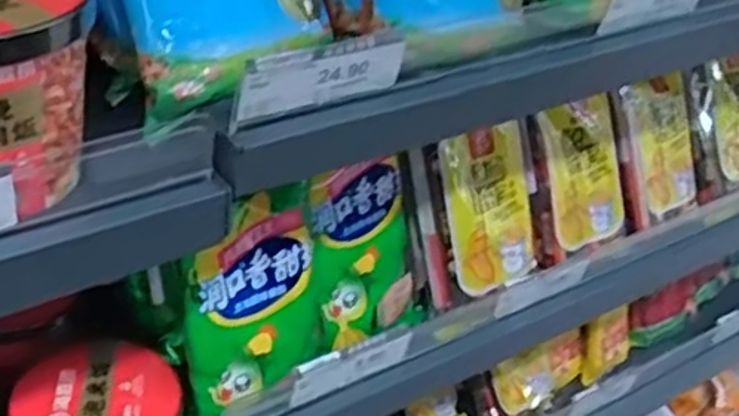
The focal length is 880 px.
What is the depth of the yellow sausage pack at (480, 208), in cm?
71.1
